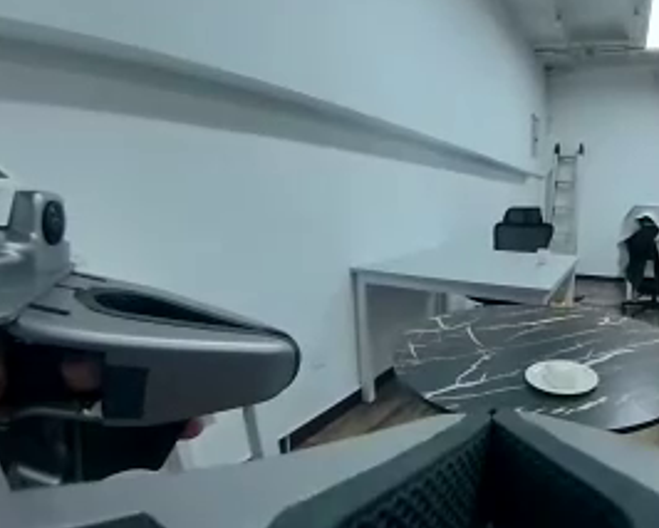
Along the viewing direction, how far away is the point at (x=496, y=162) (feet)? 10 ft
Give the depth of the point at (x=613, y=271) relative to the camera. Report lengths in feet. 12 ft
Estimate how far from the lens the point at (x=571, y=164) is. Report lengths in feet. 13 ft
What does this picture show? It shows a white-walled room with a round dark marbled table holding a white plate, a white desk with a black office chair, a ladder by the wall, and gripper parts in the foreground.
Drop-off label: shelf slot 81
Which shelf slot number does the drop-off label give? The label gives shelf slot 81.
Tell me: the point at (x=533, y=154) or the plate at (x=563, y=378), which is nearer the camera? the plate at (x=563, y=378)
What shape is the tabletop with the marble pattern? The marble-patterned tabletop is round.
